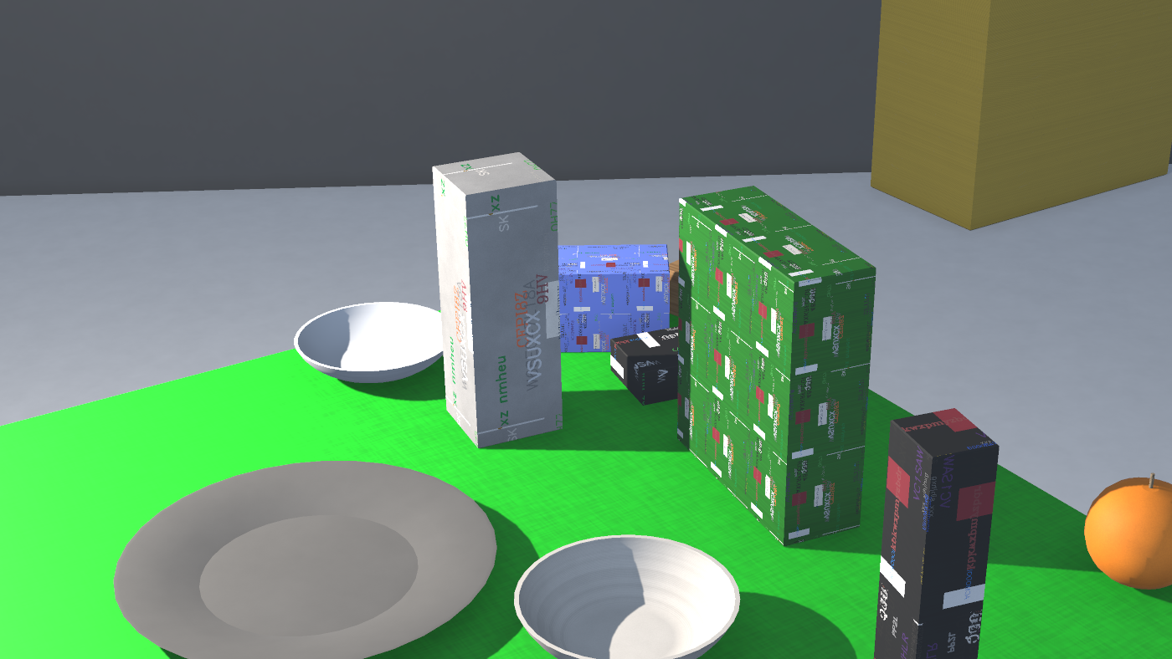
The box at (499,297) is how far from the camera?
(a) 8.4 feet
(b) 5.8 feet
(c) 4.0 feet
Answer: (c) 4.0 feet
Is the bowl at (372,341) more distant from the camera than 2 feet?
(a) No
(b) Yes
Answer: (b) Yes
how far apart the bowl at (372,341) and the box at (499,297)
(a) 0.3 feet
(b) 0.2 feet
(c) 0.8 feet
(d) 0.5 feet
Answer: (c) 0.8 feet
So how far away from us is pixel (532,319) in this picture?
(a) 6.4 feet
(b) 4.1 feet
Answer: (b) 4.1 feet
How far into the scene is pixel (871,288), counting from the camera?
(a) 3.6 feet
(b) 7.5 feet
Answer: (a) 3.6 feet
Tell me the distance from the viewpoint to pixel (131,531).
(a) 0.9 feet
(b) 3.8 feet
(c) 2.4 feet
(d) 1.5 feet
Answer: (b) 3.8 feet
